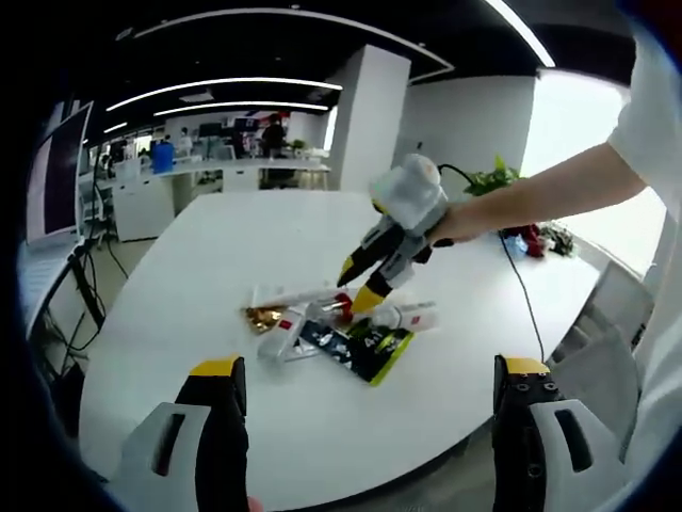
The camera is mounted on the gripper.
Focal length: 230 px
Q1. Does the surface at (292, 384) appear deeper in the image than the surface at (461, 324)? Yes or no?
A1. no

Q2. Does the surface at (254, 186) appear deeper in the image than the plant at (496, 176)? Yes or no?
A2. yes

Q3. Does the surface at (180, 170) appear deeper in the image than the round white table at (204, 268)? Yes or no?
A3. yes

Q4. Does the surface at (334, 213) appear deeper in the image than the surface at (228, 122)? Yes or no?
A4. no

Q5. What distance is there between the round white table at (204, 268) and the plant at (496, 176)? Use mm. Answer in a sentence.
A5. The straight-line distance between the round white table at (204, 268) and the plant at (496, 176) is 1143 mm.

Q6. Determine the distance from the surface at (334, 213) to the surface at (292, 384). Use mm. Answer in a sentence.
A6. A straight line from the surface at (334, 213) to the surface at (292, 384) would be 660 mm long.

